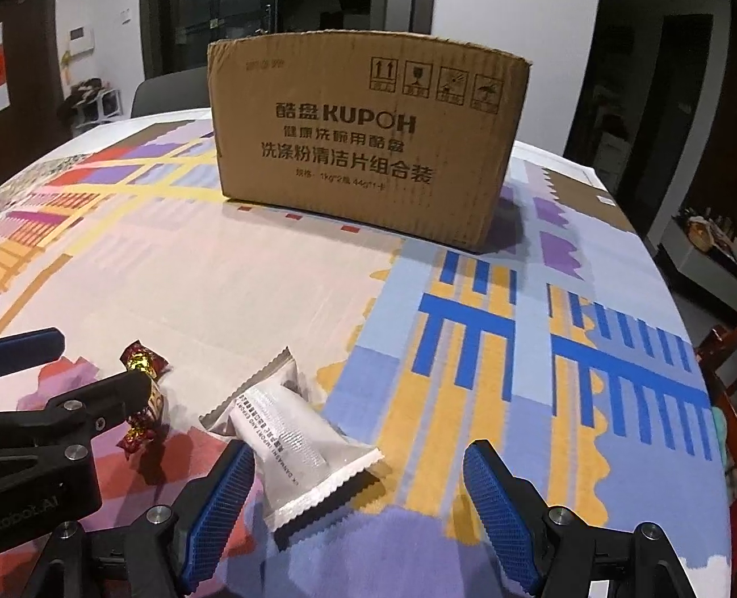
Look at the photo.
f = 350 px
Checking the surface at (152, 556) against the surface at (78, 420), the one with less depth is the surface at (152, 556).
The image puts the surface at (402, 283) at a depth of 22.4 cm.
The surface at (115, 316) sits 18.8 cm from the camera.
Of the surface at (463, 144) and the surface at (314, 260), the camera is farther from the surface at (314, 260).
The camera sees the surface at (439, 76) at a depth of 17.9 cm.
The surface at (78, 420) lies at a distance from the surface at (402, 283) of about 19.1 cm.
The real-world distance between the surface at (439, 76) and the surface at (152, 556) is approximately 24.8 cm.
